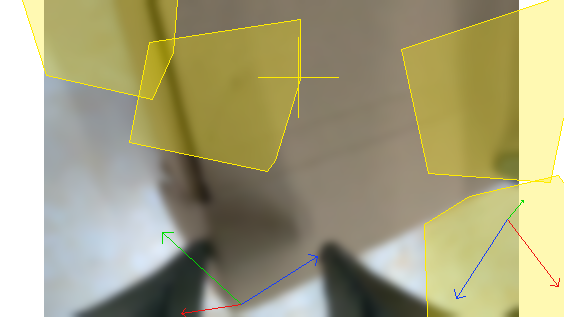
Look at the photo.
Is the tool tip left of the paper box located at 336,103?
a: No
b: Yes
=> b
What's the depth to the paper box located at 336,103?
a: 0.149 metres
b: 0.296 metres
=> a
